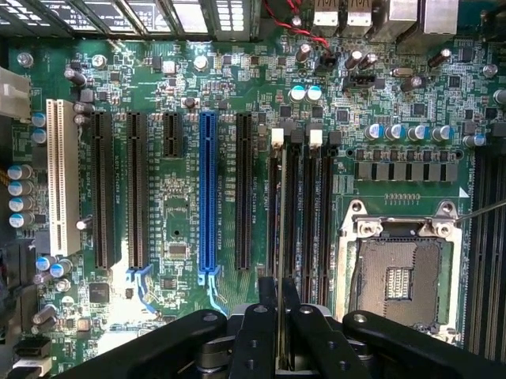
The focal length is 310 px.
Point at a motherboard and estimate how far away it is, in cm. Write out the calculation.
Pixel: (188, 171)
Edge pixels: (18, 206), (471, 195)
Size in pixels = sqrt((471 - 18)^2 + (206 - 195)^2) = 453 px
Real size: about 26.6 cm
Depth = focal length * real size / size in pixels = 310 * 26.6 / 453 = 18.2 cm
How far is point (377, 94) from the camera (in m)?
0.183
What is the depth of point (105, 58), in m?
0.178
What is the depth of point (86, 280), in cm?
18.7
